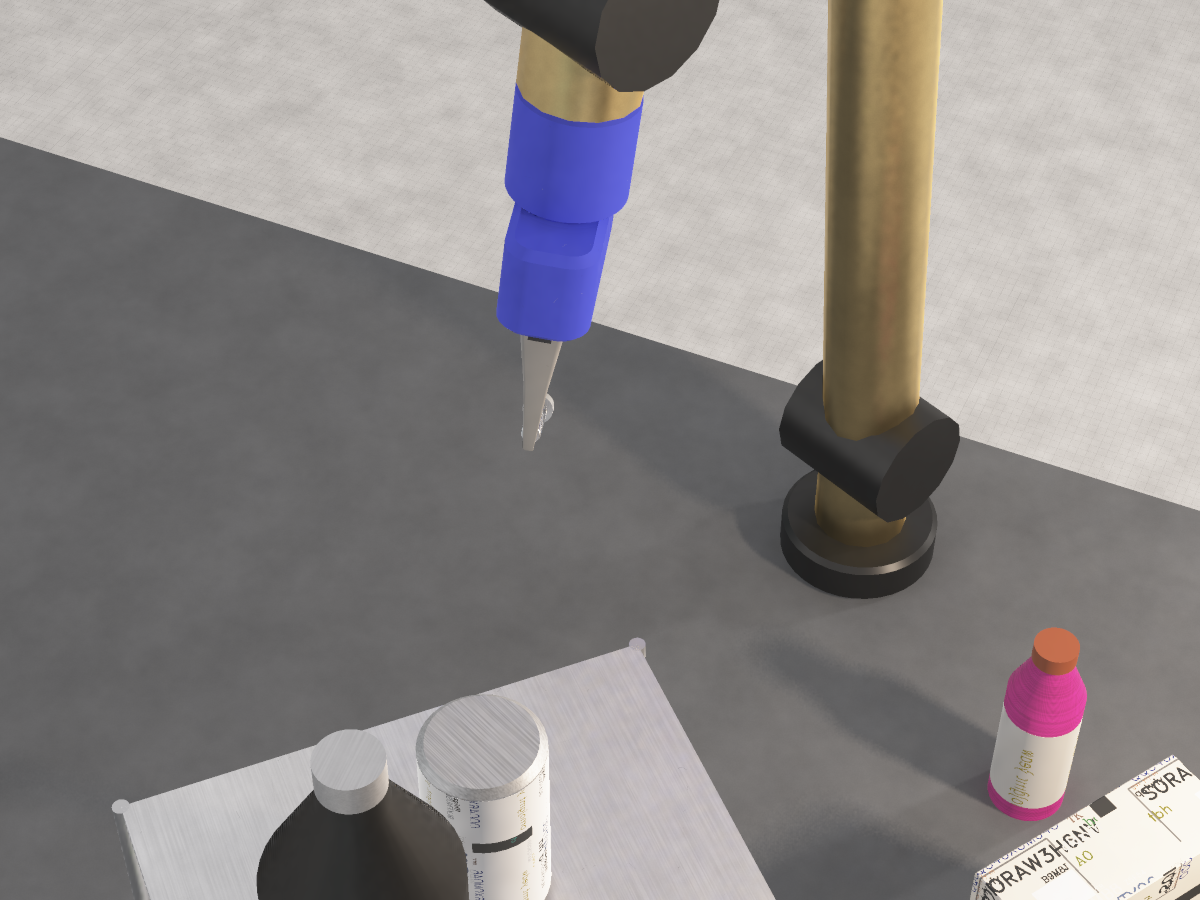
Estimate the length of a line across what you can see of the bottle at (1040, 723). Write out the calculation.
Actual size ≈ 5.1 cm
Endpoints: (1001, 715), (1078, 732)
Size in the image = √((1078 - 1001)² + (732 - 715)²) = 79 px
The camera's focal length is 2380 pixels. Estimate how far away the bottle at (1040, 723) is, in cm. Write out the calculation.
Distance from the camera = focal length · actual size / size in the image = 2380 · 5.1 / 79 = 153.6 cm
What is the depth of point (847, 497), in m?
1.760
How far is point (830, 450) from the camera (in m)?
1.727
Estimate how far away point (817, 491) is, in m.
1.799
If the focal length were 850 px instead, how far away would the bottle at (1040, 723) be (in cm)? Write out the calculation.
Distance from the camera = focal length · actual size / size in the image = 850 · 5.1 / 79 = 54.9 cm
